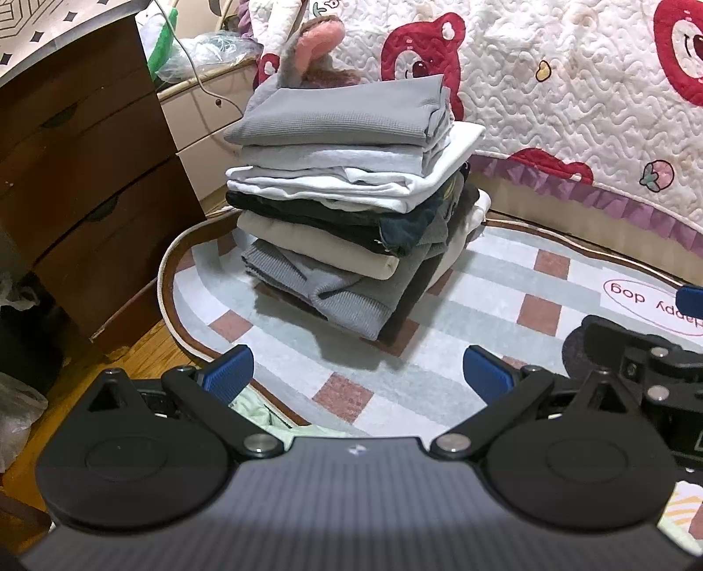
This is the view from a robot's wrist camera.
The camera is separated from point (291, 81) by 54 centimetres.
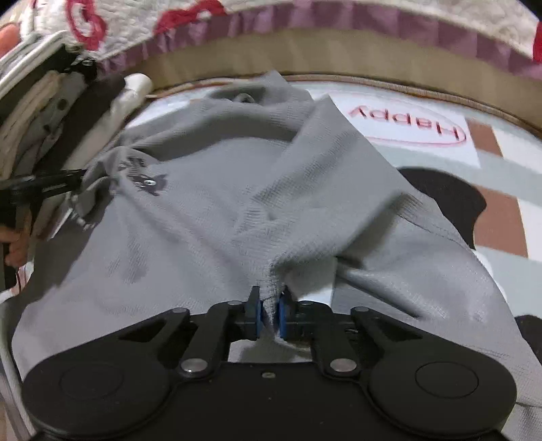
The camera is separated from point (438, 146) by 23 centimetres.
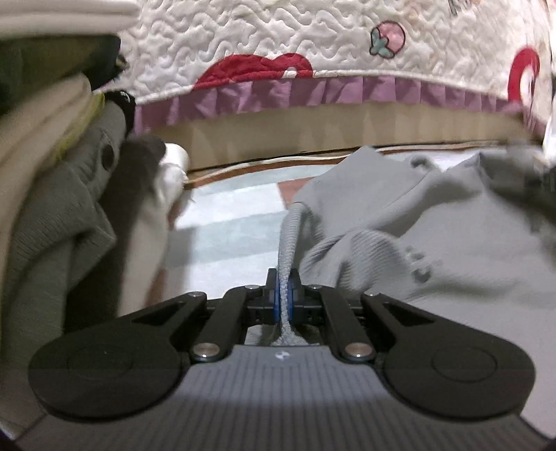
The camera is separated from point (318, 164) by 40 centimetres.
